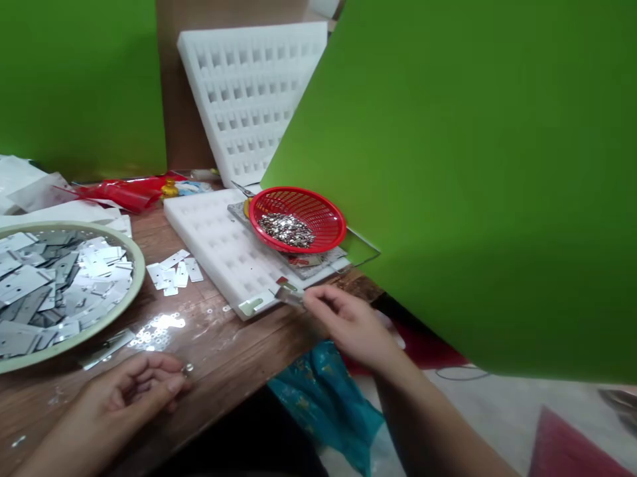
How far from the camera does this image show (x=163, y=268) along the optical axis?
311mm

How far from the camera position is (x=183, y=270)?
1.074ft

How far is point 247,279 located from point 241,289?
0.025m

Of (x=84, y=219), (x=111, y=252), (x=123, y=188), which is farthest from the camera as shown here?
(x=123, y=188)

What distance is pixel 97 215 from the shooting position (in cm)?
27.1

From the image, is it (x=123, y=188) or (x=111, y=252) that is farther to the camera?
(x=123, y=188)

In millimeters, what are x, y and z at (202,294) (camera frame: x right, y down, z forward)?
(-194, 130, 320)

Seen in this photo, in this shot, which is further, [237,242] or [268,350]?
[237,242]

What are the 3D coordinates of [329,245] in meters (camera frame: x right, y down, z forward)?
(0.014, 0.013, 0.344)

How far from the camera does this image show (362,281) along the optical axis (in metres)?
0.526

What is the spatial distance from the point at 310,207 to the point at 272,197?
8.0 cm

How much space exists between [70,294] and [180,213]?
24.0 cm

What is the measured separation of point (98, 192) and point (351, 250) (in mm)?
531

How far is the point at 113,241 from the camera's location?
235 millimetres

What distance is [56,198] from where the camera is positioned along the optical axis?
0.264 meters

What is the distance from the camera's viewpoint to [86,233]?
0.742ft

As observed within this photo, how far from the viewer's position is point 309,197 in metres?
0.408

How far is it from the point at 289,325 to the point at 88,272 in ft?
1.071

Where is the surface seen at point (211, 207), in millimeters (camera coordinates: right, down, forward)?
(-220, -90, 400)

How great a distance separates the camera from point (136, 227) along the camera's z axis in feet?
1.109

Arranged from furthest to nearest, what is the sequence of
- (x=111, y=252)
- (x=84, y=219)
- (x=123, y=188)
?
(x=123, y=188)
(x=84, y=219)
(x=111, y=252)

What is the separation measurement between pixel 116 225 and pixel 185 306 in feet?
0.781
